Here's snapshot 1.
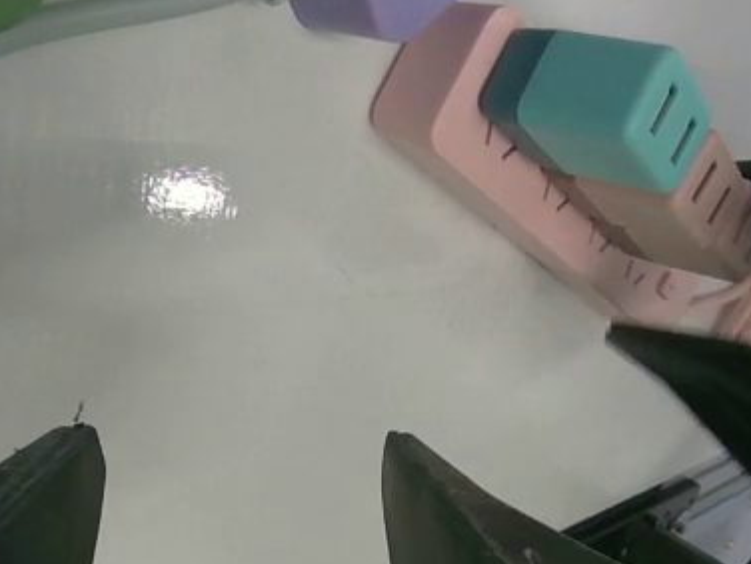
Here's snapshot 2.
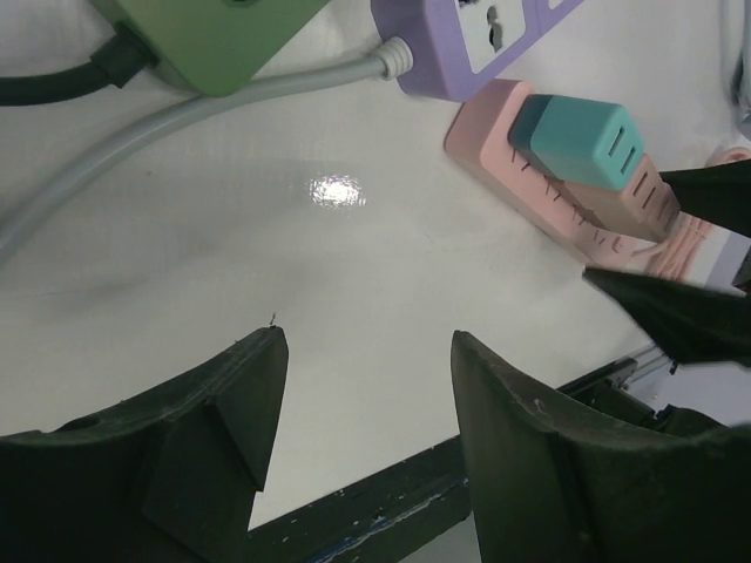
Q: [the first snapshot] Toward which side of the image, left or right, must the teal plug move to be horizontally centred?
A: left
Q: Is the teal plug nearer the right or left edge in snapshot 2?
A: right
